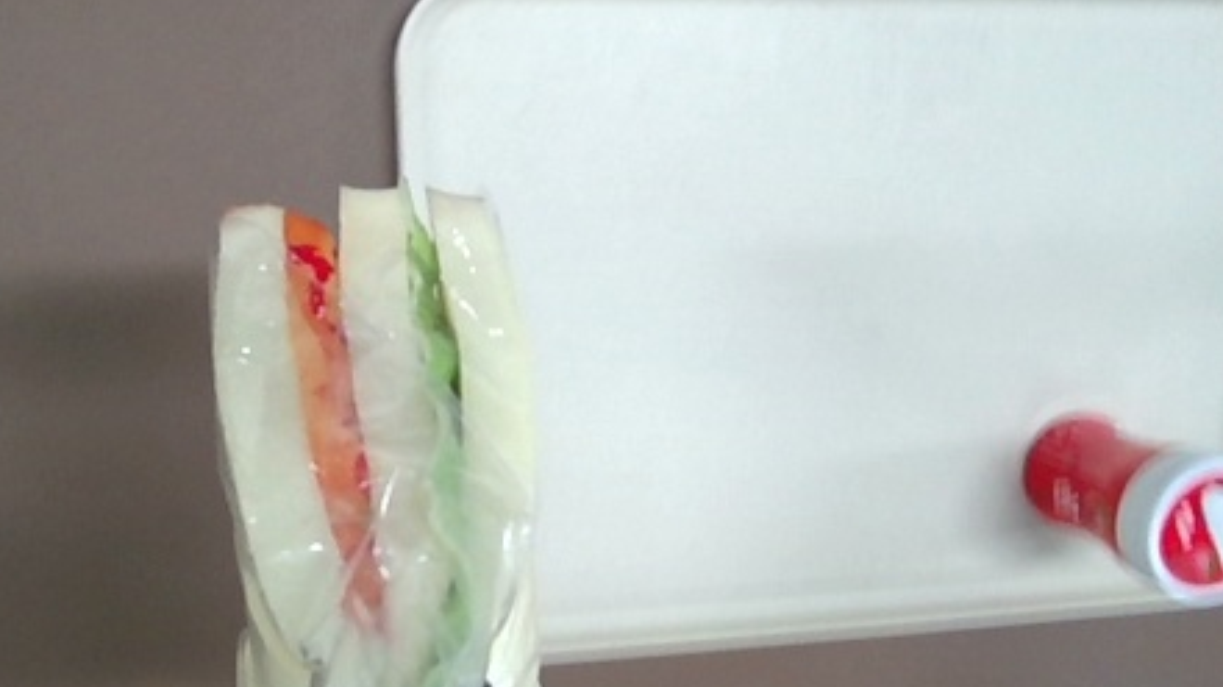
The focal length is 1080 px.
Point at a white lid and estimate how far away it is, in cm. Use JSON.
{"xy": [1149, 502], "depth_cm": 40.0}
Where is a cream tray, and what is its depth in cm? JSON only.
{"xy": [857, 293], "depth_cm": 44.2}
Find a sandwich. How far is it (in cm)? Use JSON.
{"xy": [382, 490], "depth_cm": 13.8}
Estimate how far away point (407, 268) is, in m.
0.156
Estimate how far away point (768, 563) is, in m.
0.459
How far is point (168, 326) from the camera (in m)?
0.405
